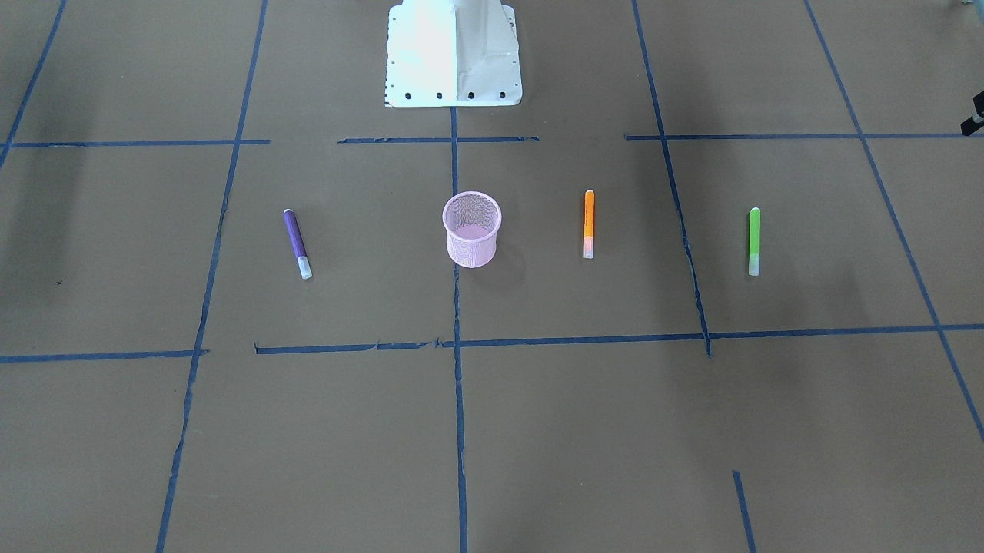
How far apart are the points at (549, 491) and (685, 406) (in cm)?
24.7
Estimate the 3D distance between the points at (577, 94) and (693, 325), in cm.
51.2
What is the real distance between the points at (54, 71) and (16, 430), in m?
0.688
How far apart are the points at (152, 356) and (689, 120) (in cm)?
102.8
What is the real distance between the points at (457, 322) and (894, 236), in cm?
80.0
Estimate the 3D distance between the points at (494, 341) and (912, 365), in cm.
67.1
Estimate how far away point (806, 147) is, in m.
1.024
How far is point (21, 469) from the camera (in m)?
0.733
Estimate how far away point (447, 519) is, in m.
0.728
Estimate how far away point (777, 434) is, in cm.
79.8
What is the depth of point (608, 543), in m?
0.728
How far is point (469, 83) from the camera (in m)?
1.026
